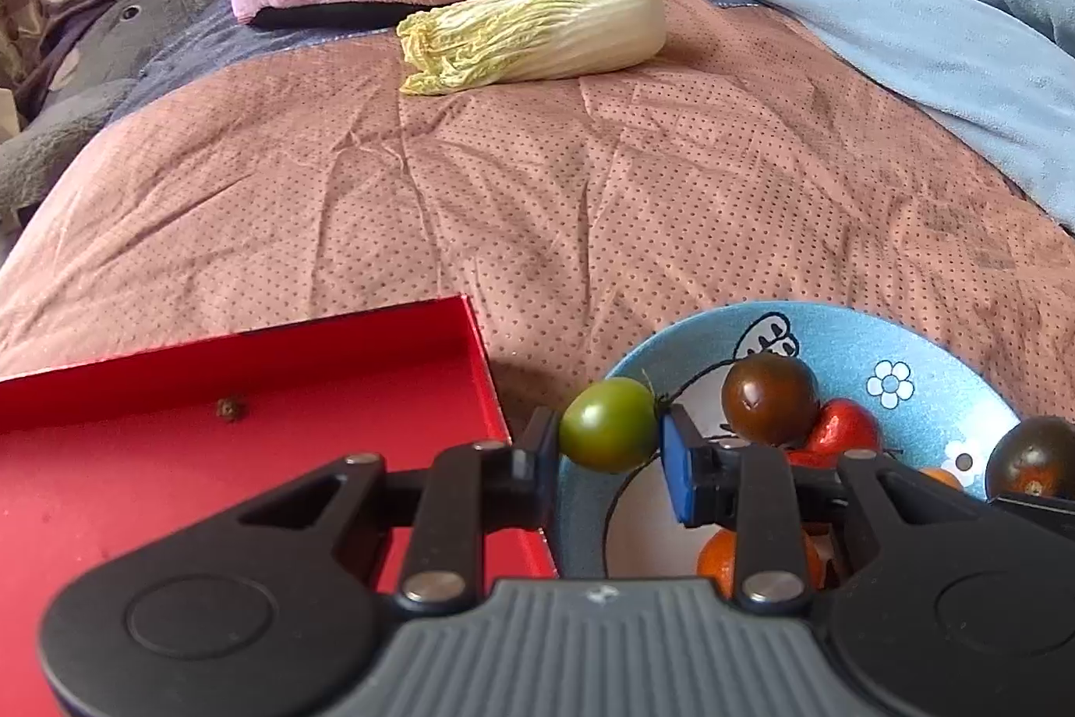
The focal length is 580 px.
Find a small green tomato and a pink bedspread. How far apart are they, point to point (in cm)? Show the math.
Small green tomato: at (606, 431), depth: about 14.4 cm
Pink bedspread: at (594, 212), depth: about 32.2 cm
Difference in the image plane: about 7.6 cm
Depth difference = 32.2 - 14.4 = 17.8 cm
Total distance = sqrt(difference in the image plane^2 + depth difference^2) = sqrt(7.6^2 + 17.8^2) = 19.4 cm
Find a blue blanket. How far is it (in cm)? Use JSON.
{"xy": [1057, 47], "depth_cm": 37.9}
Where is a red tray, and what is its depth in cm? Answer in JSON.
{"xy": [139, 480], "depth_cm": 16.9}
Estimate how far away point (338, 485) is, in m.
0.088
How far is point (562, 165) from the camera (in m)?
0.346
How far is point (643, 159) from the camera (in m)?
0.351
